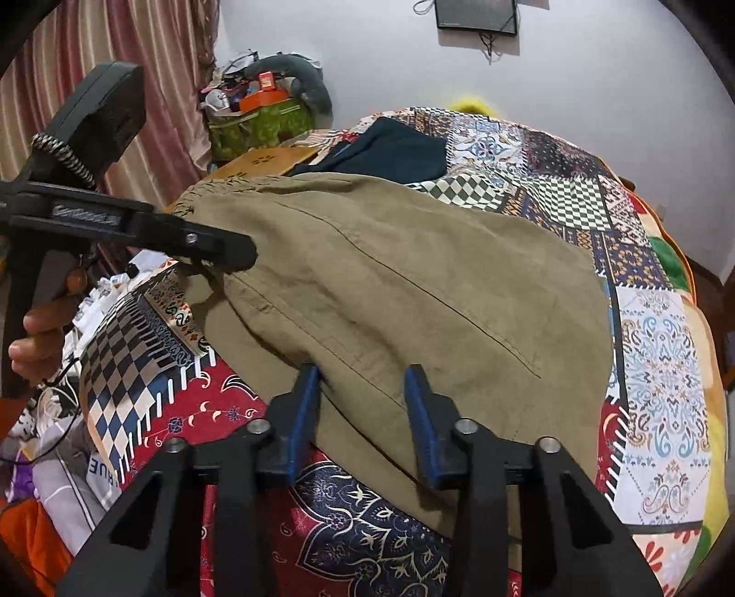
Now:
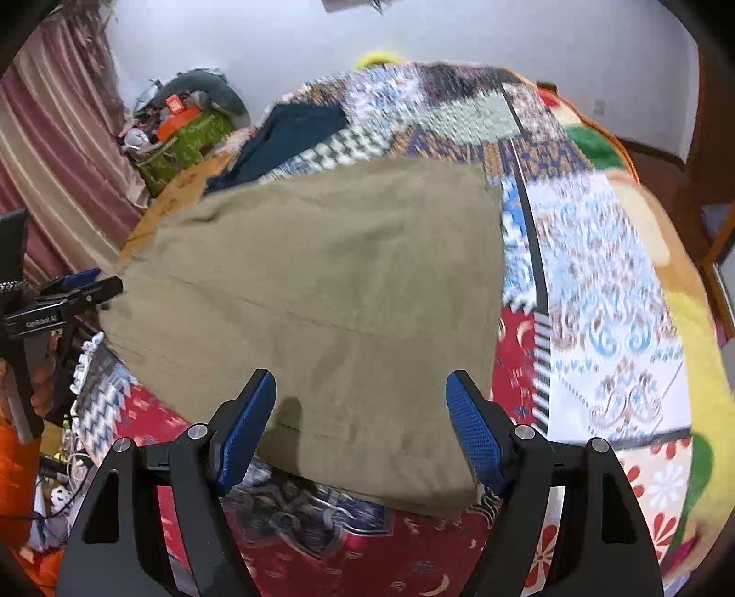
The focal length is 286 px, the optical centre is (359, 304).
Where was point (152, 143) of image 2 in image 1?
[231, 111]
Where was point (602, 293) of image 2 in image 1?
[667, 404]
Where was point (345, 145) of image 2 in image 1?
[462, 189]
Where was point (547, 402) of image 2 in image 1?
[614, 488]
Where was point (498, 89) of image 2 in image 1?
[594, 179]
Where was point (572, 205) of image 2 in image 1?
[653, 319]
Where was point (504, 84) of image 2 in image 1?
[600, 176]
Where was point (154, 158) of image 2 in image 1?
[229, 126]
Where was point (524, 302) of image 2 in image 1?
[611, 396]
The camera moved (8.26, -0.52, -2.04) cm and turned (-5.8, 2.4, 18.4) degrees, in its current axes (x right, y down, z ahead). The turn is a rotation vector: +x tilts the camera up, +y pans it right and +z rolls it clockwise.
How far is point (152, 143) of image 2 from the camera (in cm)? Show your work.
In image 1: (231, 111)
Lens distortion: too large to triangulate
Depth ≈ 115.1 cm
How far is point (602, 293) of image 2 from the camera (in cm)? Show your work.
In image 1: (667, 404)
Lens distortion: too large to triangulate
Depth ≈ 14.7 cm
